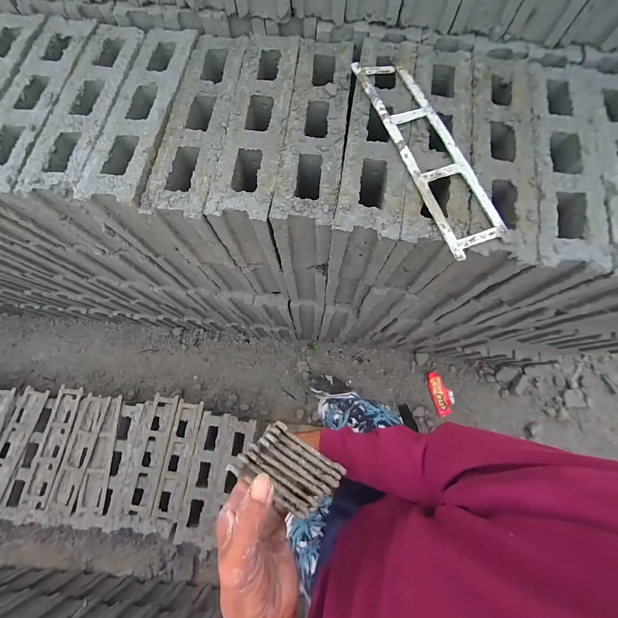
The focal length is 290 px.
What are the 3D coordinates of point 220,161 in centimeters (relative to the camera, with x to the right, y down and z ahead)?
(-14.2, -23.5, 47.0)

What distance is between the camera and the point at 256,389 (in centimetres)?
135.3

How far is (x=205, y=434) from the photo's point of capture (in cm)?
105.6

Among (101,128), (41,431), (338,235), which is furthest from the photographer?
(41,431)

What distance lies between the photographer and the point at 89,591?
3.406ft

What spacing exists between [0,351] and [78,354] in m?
0.41

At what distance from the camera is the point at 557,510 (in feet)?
0.48

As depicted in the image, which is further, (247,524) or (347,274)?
(347,274)

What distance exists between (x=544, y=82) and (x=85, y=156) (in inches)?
30.77

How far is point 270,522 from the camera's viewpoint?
296mm

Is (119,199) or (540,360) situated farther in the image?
(540,360)

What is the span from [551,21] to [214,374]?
1.46m

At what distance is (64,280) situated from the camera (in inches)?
35.85

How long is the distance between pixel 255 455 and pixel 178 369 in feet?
4.02

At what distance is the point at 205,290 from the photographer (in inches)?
33.09

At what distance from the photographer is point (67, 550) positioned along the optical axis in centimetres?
118.4

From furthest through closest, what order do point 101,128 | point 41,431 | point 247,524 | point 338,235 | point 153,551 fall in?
point 153,551, point 41,431, point 101,128, point 338,235, point 247,524

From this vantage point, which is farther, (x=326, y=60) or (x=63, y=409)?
(x=63, y=409)

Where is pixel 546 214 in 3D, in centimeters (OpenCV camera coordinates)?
(35.3, -14.1, 43.7)

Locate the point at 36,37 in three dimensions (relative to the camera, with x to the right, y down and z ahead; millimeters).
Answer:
(-519, -517, 561)

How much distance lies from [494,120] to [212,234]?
0.50 m

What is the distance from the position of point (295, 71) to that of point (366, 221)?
336 millimetres

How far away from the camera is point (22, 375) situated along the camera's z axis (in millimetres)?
1418
